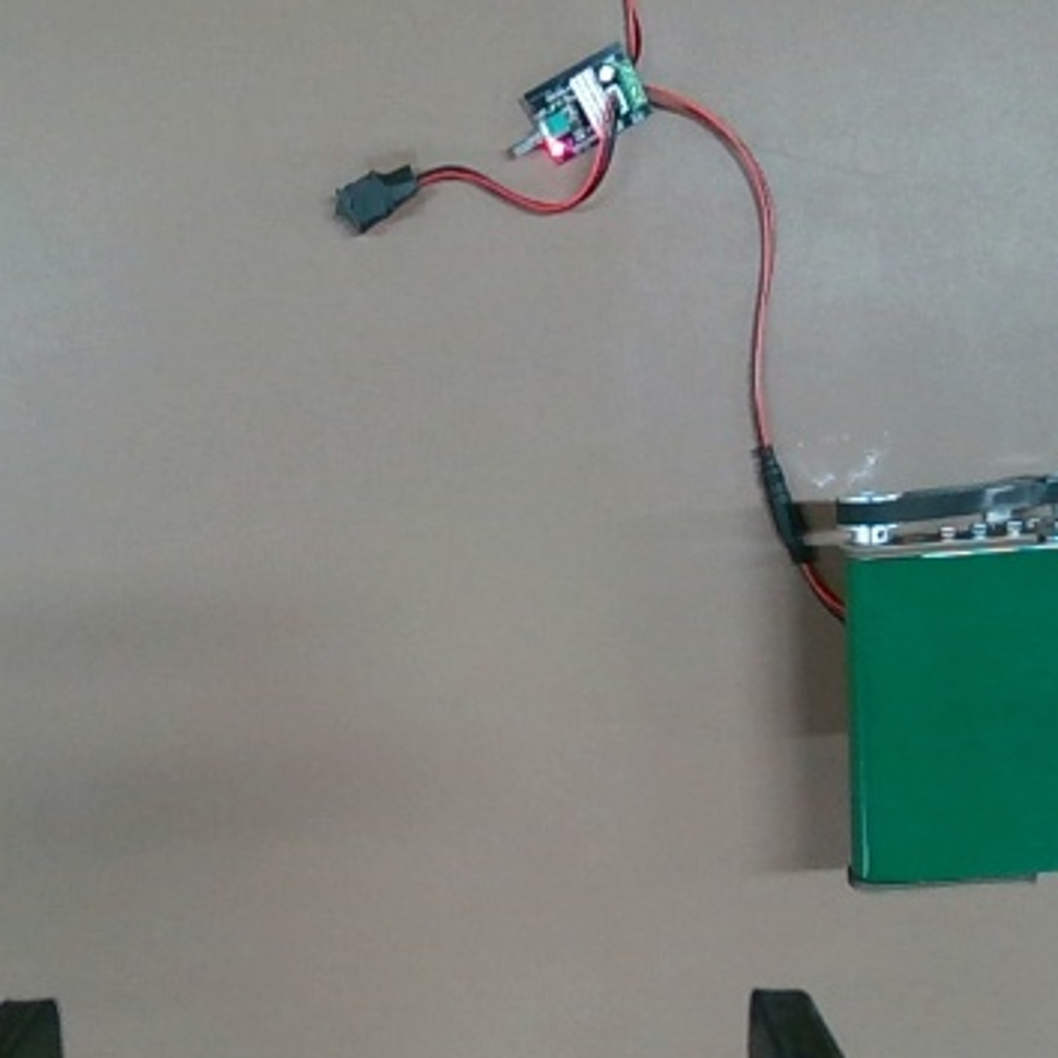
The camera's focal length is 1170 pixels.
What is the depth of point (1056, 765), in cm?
50.8
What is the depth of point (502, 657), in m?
0.578
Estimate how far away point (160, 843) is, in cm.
59.7
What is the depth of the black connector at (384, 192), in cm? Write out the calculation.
Physical span ~ 3.8 cm
Edges: (341, 215), (416, 177)
Apparent span = sqrt((416 - 341)**2 + (215 - 177)**2) = 84 px
Distance from the camera = focal length * physical span / apparent span = 1170 * 3.8 / 84 = 52.9 cm
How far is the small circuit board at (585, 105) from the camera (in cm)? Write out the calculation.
Physical span ~ 5.7 cm
Edges: (522, 139), (636, 78)
Apparent span = sqrt((636 - 522)**2 + (139 - 78)**2) = 129 px
Distance from the camera = focal length * physical span / apparent span = 1170 * 5.7 / 129 = 51.7 cm
